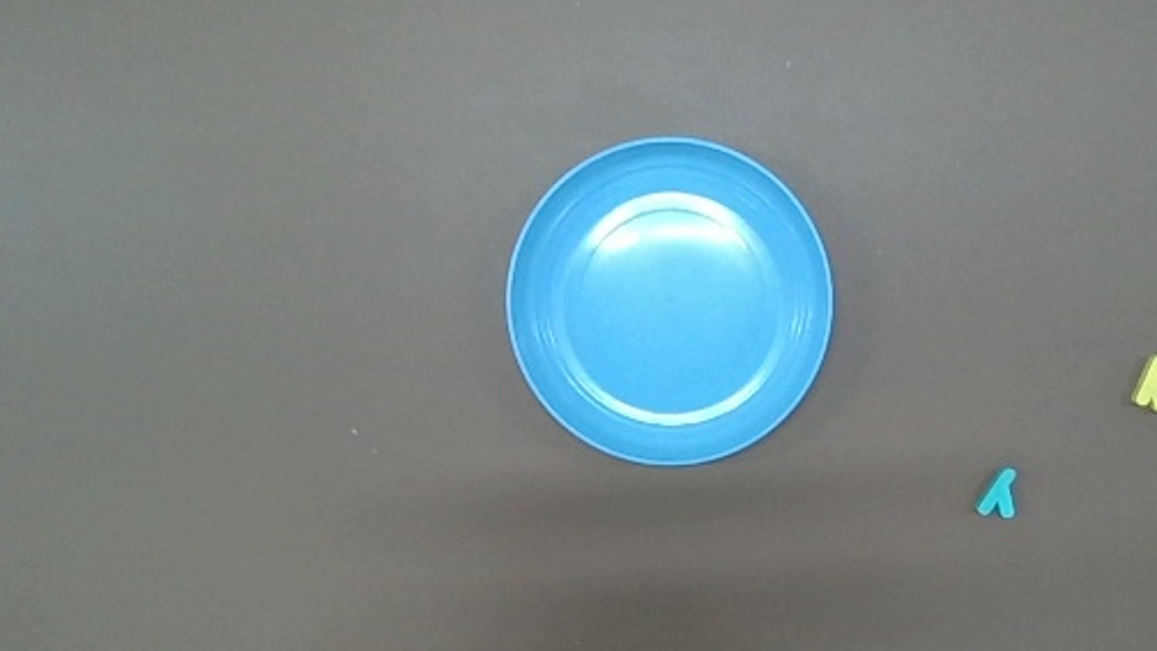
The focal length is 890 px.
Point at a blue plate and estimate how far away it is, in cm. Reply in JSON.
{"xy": [668, 279], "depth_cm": 55.6}
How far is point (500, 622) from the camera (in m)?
0.595
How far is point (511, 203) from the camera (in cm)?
55.6
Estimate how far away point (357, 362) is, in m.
0.572
